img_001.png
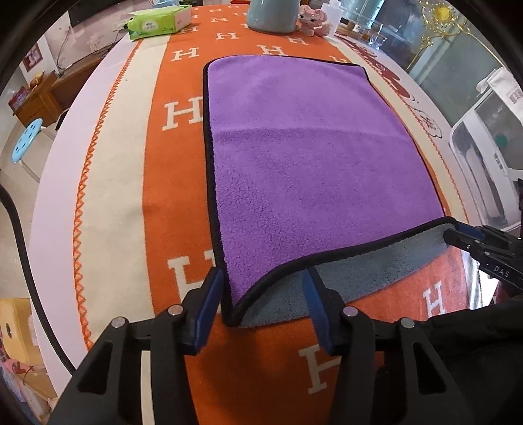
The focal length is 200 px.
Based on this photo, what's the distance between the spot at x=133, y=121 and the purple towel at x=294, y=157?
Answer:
Looks like 18.2 cm.
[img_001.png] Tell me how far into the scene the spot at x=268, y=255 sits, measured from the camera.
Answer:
Roughly 14.2 cm.
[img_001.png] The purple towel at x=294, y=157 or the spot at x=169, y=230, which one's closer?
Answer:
Closer: the spot at x=169, y=230
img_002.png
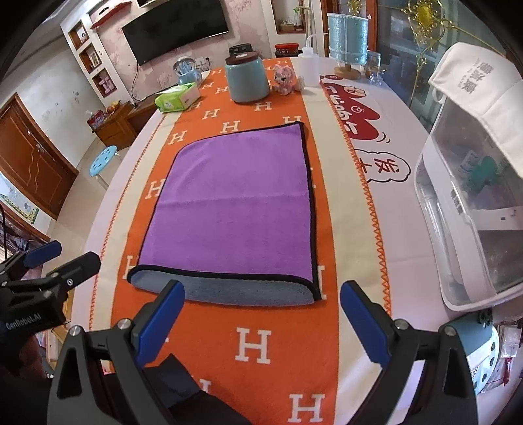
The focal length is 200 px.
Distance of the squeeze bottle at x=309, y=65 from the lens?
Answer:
Its depth is about 43.2 cm.
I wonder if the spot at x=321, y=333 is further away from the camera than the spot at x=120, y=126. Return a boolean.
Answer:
False
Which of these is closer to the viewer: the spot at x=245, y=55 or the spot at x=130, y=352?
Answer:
The spot at x=130, y=352, by the look of it.
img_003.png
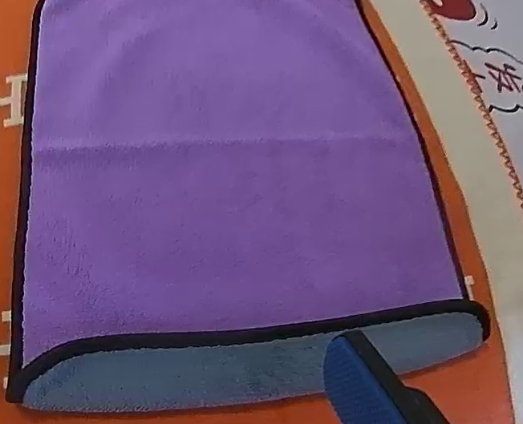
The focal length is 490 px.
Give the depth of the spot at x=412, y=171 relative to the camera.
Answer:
I'd say 36.0 cm.
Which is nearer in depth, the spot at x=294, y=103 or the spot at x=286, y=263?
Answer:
The spot at x=286, y=263 is nearer.
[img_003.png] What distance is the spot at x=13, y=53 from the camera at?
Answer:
Looks like 32.6 cm.
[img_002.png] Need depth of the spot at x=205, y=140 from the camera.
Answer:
Roughly 42.1 cm from the viewpoint.
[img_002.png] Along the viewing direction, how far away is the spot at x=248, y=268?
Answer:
26.7 cm or so.
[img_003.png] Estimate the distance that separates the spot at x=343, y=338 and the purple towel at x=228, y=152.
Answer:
22.7 cm or so.
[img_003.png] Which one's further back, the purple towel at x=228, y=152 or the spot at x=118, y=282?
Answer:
the purple towel at x=228, y=152
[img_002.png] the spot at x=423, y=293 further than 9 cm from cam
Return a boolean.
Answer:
True
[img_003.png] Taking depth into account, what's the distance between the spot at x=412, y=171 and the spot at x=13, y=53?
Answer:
About 31.4 cm, straight-line.
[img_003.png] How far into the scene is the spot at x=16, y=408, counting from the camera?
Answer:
It's roughly 23.0 cm from the lens.
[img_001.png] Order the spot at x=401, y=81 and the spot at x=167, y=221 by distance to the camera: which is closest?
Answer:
the spot at x=167, y=221
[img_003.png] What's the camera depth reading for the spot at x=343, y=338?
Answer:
Estimated at 11.5 cm.
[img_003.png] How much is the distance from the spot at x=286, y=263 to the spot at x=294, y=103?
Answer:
About 12.3 cm.
